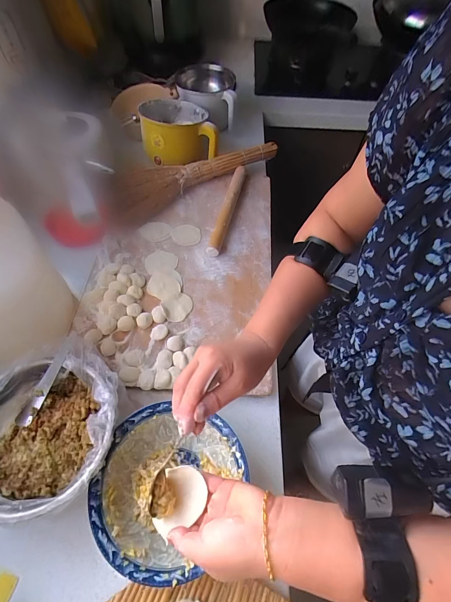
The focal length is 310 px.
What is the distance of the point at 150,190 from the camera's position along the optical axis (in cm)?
73.2

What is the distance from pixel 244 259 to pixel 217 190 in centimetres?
24.5

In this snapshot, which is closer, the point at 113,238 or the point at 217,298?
the point at 217,298

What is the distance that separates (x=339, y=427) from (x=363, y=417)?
8.9 cm

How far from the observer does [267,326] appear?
354 millimetres

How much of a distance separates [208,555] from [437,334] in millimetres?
243

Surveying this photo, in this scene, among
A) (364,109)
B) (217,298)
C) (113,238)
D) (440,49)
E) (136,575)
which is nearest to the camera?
(440,49)

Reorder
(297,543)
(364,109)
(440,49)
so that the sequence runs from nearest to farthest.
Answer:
(440,49) → (297,543) → (364,109)

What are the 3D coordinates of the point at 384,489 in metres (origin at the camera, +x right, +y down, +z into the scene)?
(0.121, 0.143, 0.240)

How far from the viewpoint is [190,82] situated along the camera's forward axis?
0.968 meters

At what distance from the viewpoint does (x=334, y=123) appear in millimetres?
1113

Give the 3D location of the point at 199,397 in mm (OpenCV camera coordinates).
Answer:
(-25, 92, 303)

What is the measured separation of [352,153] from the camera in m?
1.197

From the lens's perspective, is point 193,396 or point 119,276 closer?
point 193,396

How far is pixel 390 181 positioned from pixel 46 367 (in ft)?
1.660

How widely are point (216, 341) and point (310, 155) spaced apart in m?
0.890

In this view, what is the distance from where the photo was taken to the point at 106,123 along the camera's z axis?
3.306 feet

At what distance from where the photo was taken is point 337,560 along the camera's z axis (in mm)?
235

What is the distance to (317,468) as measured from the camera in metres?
0.553

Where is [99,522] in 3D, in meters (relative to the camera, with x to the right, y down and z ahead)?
(-0.157, 0.274, 0.390)

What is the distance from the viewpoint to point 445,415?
0.697 feet

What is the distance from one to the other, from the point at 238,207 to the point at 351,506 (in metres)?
0.650

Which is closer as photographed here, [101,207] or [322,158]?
[101,207]
